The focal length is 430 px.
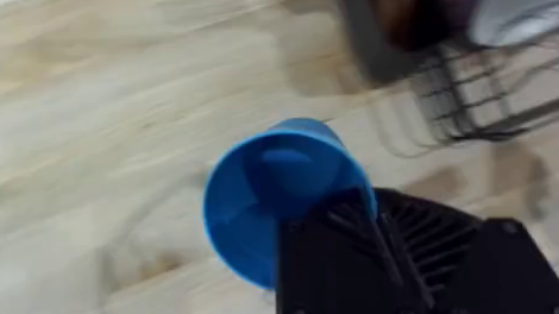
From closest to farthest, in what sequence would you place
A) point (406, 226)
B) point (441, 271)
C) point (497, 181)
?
point (441, 271), point (406, 226), point (497, 181)

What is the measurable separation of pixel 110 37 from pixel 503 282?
1.426 ft

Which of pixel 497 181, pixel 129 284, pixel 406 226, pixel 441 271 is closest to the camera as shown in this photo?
pixel 441 271

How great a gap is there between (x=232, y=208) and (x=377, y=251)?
7.2cm

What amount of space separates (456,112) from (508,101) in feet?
0.20

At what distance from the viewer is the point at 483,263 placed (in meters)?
0.14

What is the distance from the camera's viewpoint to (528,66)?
477 mm

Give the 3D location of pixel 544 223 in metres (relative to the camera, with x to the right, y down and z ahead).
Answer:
(0.273, 0.068, 0.452)

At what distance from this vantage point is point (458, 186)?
45.2 cm

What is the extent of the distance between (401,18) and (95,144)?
0.31 metres

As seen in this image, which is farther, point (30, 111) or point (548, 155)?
point (548, 155)

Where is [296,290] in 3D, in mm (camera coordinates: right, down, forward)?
(5, 42, 136)

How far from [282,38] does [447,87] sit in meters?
0.18

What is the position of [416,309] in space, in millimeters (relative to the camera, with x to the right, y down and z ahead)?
(40, 44, 125)

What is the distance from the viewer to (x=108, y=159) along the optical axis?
432 millimetres

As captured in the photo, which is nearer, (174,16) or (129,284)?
(129,284)

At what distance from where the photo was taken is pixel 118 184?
0.43 metres

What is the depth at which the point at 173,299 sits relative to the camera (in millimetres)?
414

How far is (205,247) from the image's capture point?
424mm

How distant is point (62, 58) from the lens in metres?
0.45

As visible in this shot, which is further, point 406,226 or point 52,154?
point 52,154

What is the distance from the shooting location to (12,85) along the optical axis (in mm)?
438

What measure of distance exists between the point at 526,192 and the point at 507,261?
36.3 centimetres
